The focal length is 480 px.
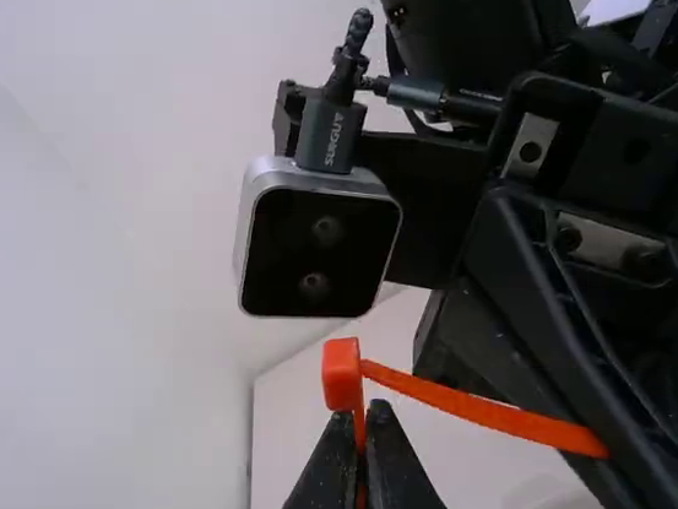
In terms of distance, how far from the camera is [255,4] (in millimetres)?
772

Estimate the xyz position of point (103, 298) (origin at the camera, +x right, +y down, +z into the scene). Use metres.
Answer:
(-0.337, 0.064, 0.699)

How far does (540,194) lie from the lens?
12.4 centimetres

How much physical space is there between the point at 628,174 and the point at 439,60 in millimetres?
98

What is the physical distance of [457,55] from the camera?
0.613ft

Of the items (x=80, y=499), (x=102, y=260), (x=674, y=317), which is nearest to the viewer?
(x=674, y=317)

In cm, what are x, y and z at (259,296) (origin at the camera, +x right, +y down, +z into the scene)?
(-2.1, 1.1, 13.1)

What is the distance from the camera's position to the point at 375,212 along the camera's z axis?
0.421ft

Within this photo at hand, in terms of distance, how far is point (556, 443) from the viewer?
3.19 inches

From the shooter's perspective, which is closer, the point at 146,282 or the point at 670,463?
the point at 670,463

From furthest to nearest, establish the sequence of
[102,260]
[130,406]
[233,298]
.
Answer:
[233,298] → [102,260] → [130,406]

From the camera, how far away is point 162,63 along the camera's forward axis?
780 mm

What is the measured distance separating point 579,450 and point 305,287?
7.8cm

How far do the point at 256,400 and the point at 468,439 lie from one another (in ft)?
1.524

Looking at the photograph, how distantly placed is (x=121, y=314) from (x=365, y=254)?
675 mm

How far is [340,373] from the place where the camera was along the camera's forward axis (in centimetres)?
7.8

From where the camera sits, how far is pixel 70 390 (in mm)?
534

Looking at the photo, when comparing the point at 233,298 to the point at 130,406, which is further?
the point at 233,298

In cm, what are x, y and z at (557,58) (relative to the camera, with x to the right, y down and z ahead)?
(8.8, -7.9, 18.8)

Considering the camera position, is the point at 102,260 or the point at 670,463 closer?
the point at 670,463

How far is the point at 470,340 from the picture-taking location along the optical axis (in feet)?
0.394

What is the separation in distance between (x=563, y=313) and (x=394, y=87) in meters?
0.102

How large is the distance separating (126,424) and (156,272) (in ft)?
1.190
